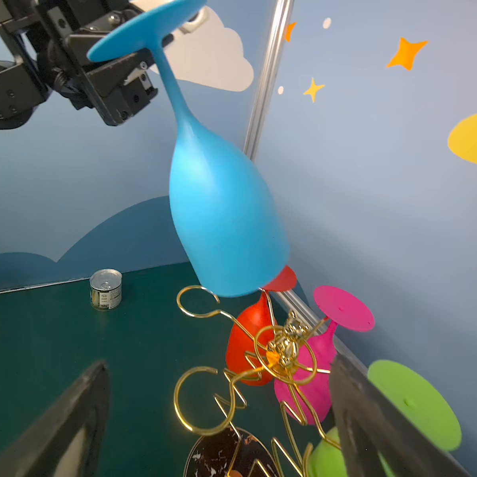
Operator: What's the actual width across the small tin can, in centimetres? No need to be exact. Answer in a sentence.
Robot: A grasp on the small tin can requires a jaw opening of about 7cm.
